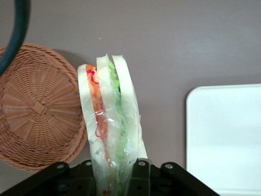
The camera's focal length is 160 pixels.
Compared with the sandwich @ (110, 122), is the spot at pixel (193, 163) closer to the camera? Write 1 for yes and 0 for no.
0
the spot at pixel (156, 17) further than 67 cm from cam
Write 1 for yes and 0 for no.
0
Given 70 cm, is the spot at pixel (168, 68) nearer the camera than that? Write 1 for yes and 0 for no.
1
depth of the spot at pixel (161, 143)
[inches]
14.9
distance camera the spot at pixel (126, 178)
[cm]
11.6
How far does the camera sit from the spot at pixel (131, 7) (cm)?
34.3
